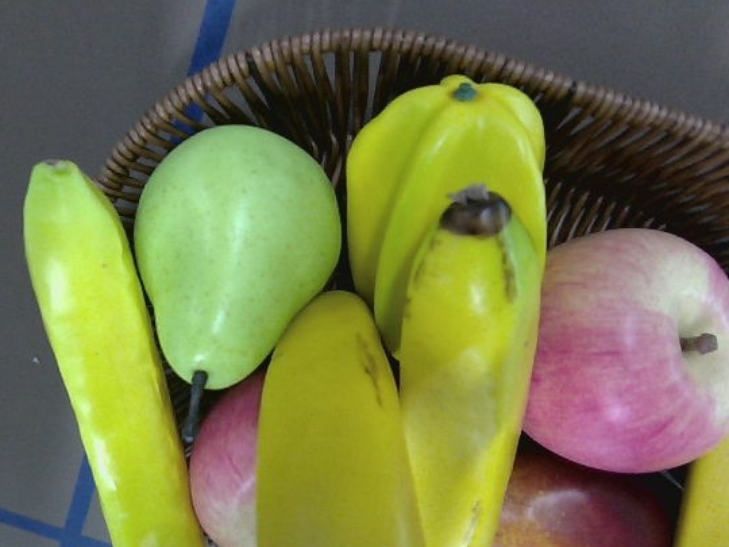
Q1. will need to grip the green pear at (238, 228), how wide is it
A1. Approx. 66 millimeters.

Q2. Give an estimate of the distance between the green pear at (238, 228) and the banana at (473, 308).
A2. Approx. 77 millimeters.

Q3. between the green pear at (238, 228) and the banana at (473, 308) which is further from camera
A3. The green pear.

